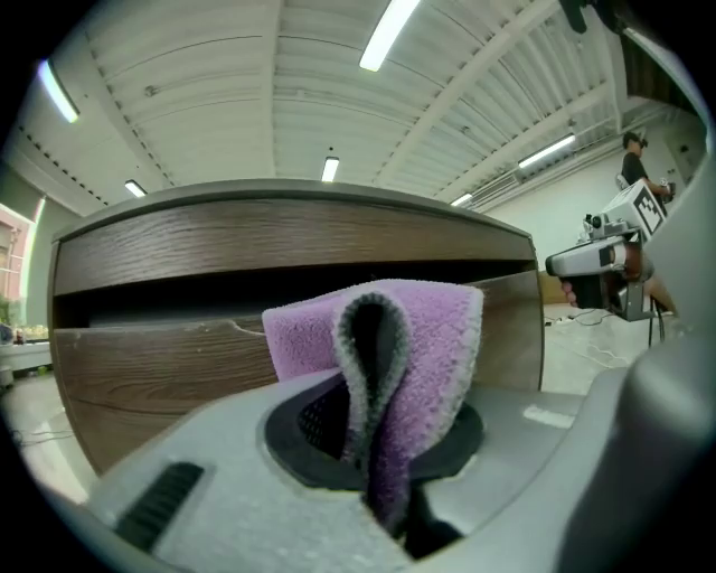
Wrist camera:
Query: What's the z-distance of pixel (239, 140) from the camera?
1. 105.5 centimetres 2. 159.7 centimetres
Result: 2
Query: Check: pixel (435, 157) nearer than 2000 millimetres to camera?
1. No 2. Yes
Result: 1
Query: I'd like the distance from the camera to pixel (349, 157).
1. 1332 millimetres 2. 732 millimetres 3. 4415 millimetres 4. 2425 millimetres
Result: 4
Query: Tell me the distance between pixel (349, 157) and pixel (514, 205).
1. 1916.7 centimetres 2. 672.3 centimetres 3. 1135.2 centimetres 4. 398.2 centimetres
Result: 4
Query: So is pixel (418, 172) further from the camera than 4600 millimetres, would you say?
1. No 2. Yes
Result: 1
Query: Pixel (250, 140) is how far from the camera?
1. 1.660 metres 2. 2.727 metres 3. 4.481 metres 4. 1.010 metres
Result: 1
